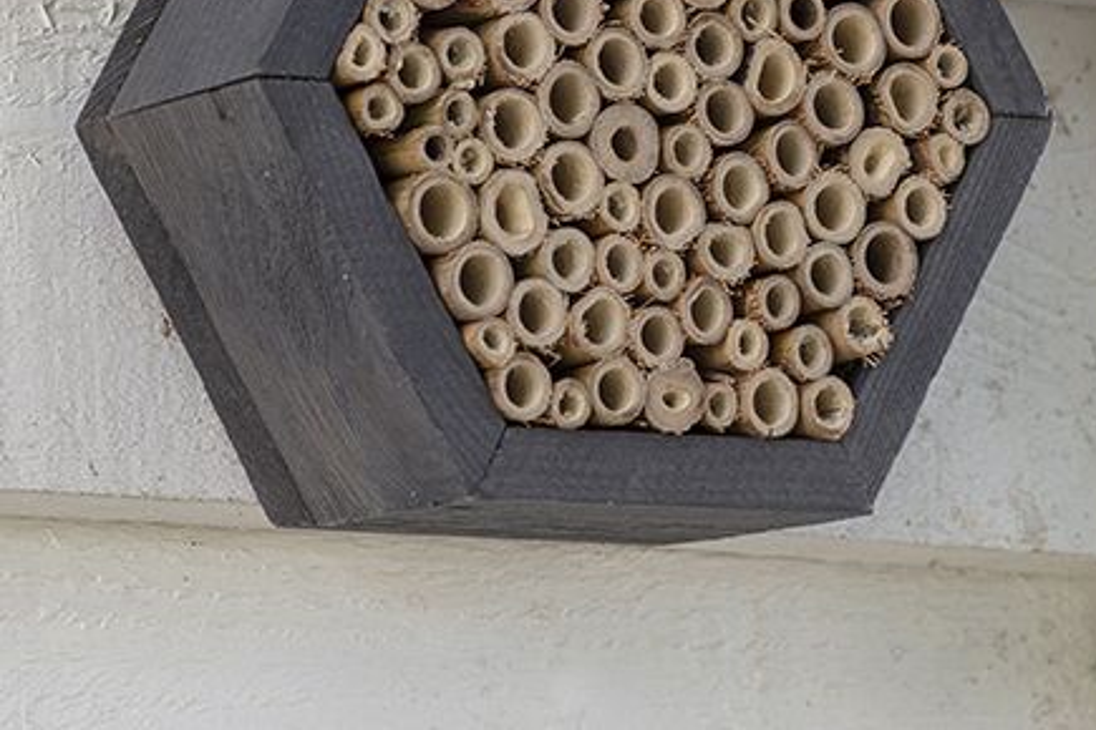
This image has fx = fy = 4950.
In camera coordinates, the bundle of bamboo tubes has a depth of one hundred six centimetres.
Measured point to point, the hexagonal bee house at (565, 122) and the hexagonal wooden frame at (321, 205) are six centimetres apart.
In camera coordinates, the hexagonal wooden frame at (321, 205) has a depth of one hundred two centimetres.
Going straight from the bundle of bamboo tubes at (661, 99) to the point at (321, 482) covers eleven centimetres.
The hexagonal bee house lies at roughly one hundred five centimetres from the camera.
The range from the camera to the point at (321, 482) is one hundred seven centimetres.
